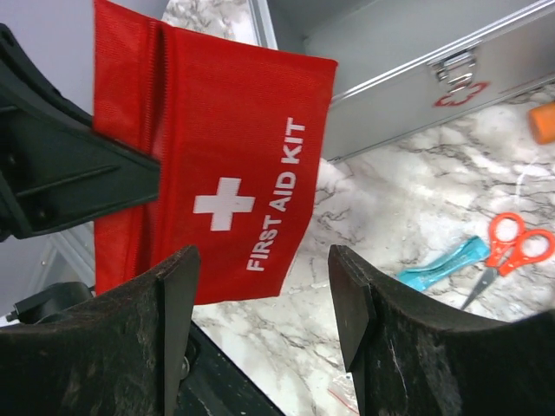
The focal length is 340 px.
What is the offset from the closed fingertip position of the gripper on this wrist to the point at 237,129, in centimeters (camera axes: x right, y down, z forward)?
(-1.4, -5.8, 2.0)

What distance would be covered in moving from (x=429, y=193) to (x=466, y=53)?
135 mm

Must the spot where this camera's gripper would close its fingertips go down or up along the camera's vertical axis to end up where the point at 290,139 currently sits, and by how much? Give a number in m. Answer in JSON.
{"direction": "up", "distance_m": 0.055}

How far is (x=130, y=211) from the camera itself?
0.196 meters

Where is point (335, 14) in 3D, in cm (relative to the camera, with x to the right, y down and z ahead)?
(6.0, -20.8, 36.0)

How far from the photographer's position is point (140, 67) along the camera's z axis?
0.521ft

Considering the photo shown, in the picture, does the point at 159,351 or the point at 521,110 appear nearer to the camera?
the point at 159,351

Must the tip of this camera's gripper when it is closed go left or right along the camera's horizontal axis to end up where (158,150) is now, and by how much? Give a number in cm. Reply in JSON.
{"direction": "left", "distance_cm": 5.8}

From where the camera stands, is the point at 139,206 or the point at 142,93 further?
the point at 139,206

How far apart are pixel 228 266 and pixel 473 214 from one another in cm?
21.0

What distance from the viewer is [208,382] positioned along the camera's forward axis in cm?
40.2

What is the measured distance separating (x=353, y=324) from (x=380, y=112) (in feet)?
0.640

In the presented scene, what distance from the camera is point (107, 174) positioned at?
182 mm

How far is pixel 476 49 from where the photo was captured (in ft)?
0.654

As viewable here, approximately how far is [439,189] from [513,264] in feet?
0.272

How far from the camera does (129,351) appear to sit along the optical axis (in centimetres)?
7.8

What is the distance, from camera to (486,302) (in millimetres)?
275

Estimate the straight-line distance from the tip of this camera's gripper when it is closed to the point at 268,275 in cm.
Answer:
9.0

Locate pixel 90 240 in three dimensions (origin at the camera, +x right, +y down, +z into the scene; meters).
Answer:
(-0.306, 0.050, 0.550)

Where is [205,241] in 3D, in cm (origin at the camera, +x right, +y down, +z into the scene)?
(-4.2, 1.8, 19.7)

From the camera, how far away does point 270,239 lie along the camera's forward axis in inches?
8.48

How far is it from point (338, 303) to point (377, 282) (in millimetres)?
35

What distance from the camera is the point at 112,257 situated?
20.4cm

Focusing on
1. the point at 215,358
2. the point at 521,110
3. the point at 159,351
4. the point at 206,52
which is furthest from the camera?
the point at 215,358

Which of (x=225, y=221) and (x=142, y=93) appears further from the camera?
(x=225, y=221)

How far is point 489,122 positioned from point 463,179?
0.053 meters

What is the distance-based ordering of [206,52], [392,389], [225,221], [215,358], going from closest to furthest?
1. [392,389]
2. [206,52]
3. [225,221]
4. [215,358]
